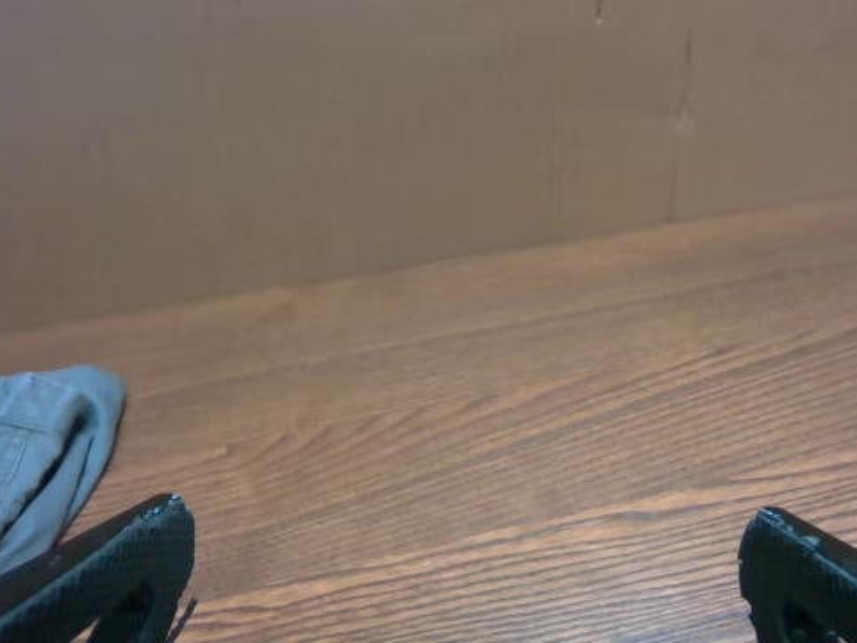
Q1. For alignment with the grey garment at (15, 454), is a left correction of the hand required? Yes or no?
A1. yes

Q2. What's the forward offset of the grey garment at (15, 454) from the fingertips along the tool axis, in centimeters? Spell it out.
A2. nineteen centimetres

